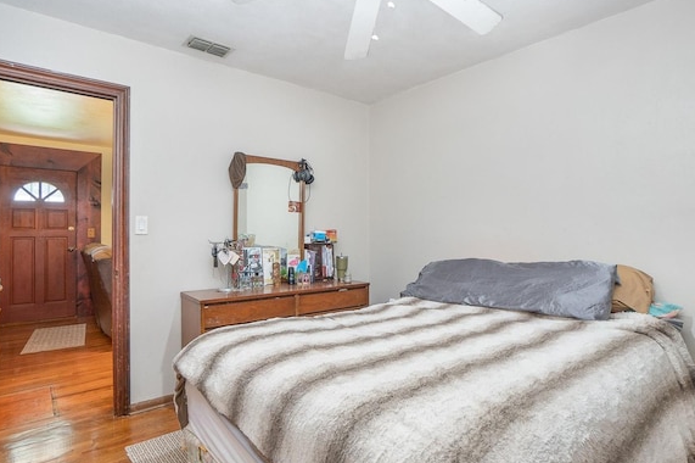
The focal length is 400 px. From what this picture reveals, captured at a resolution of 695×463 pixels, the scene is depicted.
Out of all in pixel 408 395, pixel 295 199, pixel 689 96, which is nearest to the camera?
pixel 408 395

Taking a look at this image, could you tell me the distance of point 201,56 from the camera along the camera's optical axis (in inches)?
116

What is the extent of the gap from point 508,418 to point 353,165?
10.4 feet

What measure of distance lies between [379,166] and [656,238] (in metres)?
2.31

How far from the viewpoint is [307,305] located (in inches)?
117

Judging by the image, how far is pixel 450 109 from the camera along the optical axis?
3.18 meters

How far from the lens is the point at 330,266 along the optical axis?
3.55m

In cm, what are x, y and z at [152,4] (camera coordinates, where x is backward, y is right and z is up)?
(-229, -108, 126)

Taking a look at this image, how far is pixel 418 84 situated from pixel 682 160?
2.01 m

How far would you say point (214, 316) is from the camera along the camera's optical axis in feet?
8.33

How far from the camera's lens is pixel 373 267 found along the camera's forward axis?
391cm

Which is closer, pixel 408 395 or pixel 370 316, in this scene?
pixel 408 395

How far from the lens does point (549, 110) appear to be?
2.59m

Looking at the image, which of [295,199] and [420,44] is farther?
[295,199]

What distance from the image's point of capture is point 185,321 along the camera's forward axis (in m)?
2.79

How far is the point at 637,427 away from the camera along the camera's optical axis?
1151 mm

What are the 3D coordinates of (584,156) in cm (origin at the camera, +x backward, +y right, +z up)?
(-241, 146, 46)

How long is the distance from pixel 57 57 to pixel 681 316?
381 centimetres

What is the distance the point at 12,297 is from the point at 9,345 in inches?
42.8

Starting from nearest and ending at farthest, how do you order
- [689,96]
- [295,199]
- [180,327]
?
1. [689,96]
2. [180,327]
3. [295,199]

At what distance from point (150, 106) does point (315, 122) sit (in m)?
1.35

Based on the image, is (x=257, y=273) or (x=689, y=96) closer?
(x=689, y=96)

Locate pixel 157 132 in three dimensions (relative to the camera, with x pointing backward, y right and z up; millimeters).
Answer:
(-2805, -1293, 676)
